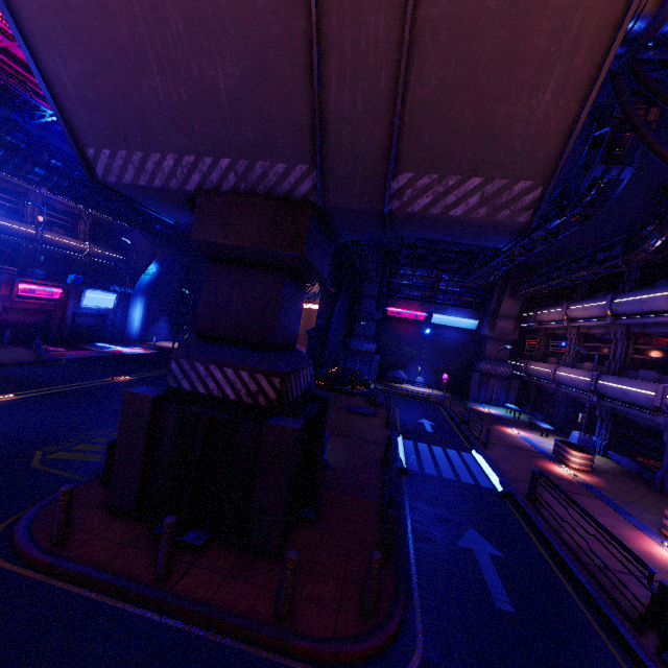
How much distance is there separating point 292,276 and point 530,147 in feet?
17.9

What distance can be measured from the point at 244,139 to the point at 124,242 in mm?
39616

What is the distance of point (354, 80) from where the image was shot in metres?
5.58

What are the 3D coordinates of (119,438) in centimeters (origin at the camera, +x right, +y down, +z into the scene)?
(-473, 231, 736)

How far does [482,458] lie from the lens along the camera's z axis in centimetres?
1536

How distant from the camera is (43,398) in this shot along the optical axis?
555 inches

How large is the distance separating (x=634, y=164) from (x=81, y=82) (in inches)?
560

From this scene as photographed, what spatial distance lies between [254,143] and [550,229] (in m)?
11.9

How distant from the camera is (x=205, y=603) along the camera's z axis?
549 cm

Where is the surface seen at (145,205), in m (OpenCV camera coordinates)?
(-5.49, -3.75, 9.73)

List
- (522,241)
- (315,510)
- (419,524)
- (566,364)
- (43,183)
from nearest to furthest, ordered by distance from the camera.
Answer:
(315,510)
(419,524)
(522,241)
(43,183)
(566,364)

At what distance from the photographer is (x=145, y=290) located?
32.9 meters

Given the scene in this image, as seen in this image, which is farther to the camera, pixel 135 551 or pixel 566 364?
pixel 566 364

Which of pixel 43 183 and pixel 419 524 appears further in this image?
pixel 43 183

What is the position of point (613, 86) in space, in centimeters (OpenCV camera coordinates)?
(553, -491, 662)

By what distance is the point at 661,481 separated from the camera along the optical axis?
14953 millimetres

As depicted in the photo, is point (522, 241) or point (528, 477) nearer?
point (528, 477)

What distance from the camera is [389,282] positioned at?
35.1 meters

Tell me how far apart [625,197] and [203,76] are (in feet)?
58.8

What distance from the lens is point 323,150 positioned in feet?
21.2

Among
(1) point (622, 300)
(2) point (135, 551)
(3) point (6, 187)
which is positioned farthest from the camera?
(3) point (6, 187)

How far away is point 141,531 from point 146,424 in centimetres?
216

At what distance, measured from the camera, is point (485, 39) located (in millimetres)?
4867
